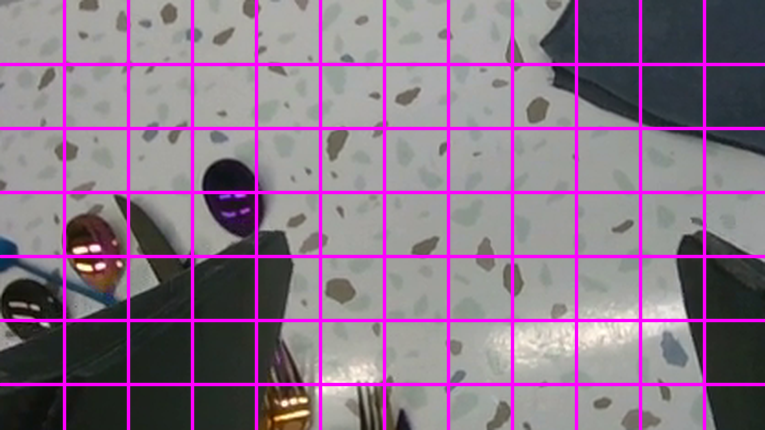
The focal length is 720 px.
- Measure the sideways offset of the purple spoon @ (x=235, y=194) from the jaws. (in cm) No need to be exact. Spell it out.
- Seventeen centimetres left
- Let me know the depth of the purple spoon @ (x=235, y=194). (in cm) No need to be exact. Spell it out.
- Forty-eight centimetres
